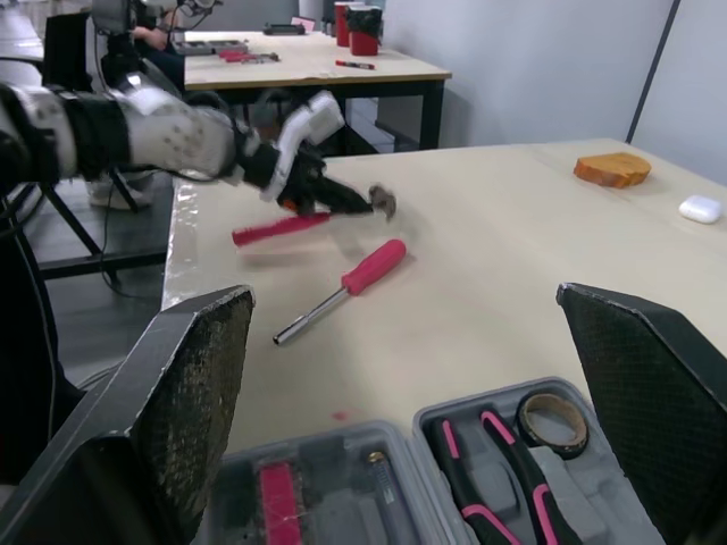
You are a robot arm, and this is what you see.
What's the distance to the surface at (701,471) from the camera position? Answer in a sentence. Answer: I'd say 2.4 inches.
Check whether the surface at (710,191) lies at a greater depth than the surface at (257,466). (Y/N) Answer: Y
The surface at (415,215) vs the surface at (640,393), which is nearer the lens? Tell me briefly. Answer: Going with the surface at (640,393).
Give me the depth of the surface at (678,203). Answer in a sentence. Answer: It's about 23.8 inches away.
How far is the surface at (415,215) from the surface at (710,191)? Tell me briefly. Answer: Estimated: 18.1 inches.
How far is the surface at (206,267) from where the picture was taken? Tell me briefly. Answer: Somewhere near 17.1 inches.
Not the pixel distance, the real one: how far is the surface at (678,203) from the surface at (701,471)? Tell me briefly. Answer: Looks like 26.9 inches.
